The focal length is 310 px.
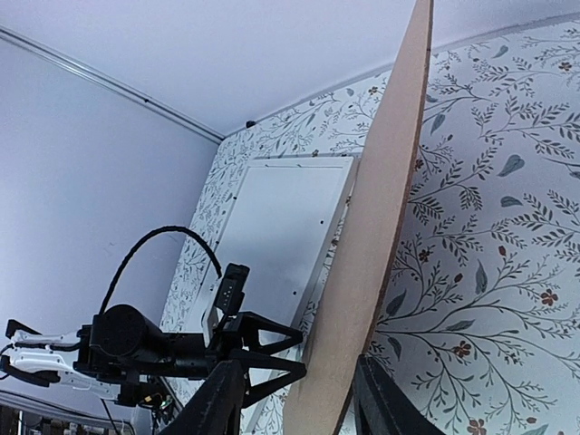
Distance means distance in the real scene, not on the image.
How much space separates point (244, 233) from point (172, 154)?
472 millimetres

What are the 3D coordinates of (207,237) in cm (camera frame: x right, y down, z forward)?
(-21.0, 5.5, 75.4)

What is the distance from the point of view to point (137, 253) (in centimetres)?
84.4

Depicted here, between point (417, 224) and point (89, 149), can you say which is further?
point (89, 149)

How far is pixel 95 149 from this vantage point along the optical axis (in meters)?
0.767

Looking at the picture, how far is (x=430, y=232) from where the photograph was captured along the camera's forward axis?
30.4 cm

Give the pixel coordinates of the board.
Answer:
(381,227)

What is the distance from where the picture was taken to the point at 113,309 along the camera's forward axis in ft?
0.896

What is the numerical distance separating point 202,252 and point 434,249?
591mm

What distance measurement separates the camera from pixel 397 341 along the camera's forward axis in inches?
11.30

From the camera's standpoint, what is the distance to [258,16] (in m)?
0.451

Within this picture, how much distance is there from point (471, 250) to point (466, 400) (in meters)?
0.140

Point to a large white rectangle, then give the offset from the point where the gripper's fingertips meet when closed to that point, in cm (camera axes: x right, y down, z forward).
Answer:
[290, 227], offset (-0.3, -3.3, 40.7)

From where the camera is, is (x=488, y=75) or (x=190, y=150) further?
(x=190, y=150)

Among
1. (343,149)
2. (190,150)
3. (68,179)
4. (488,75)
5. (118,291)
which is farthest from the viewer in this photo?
(190,150)

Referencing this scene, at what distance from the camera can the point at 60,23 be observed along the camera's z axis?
52.4cm

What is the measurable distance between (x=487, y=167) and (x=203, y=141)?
88.1 cm

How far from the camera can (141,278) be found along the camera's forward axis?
0.848 meters

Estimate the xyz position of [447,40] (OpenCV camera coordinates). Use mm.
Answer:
(229, -258, 365)
